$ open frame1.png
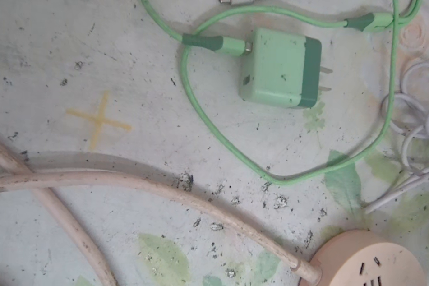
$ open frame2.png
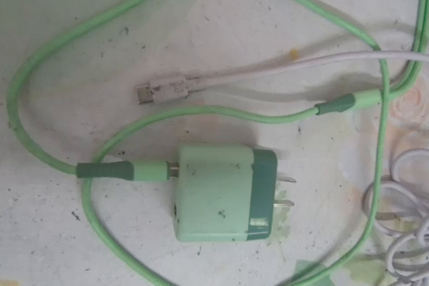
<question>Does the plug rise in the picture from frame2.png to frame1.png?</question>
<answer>Yes.</answer>
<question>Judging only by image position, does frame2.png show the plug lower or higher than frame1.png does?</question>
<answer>Lower.</answer>
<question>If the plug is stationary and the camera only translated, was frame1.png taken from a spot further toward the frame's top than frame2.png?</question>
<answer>No.</answer>
